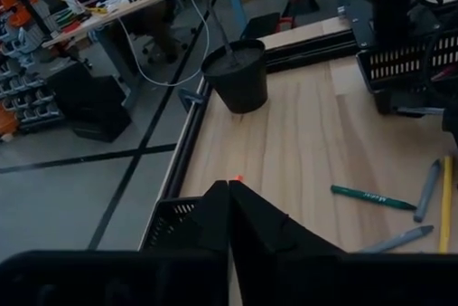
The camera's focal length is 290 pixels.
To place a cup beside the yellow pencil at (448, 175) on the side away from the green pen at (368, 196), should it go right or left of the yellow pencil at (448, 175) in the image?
Right.

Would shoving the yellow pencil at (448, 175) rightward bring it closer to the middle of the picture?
No.

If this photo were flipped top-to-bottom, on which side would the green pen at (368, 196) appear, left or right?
Right.

